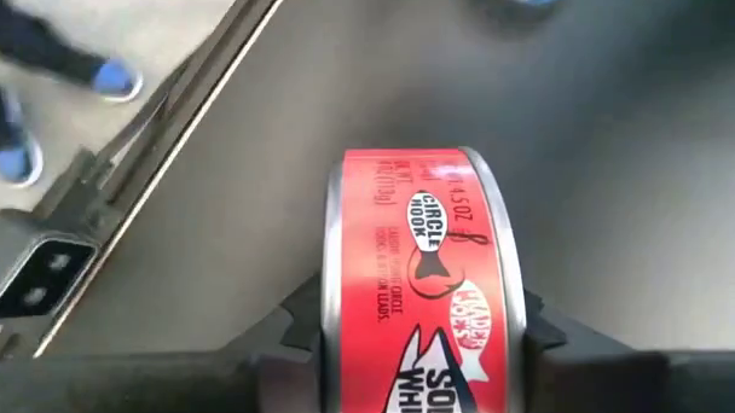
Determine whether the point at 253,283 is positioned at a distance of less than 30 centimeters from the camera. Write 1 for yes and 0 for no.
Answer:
1
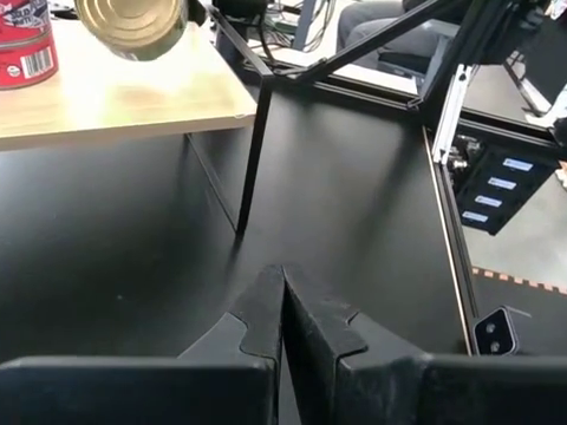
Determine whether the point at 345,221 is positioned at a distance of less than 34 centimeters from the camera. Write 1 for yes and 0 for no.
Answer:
0
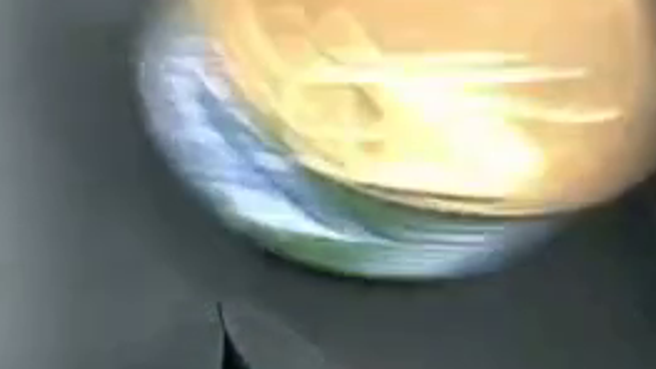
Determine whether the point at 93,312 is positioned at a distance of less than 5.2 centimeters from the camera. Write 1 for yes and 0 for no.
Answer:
0
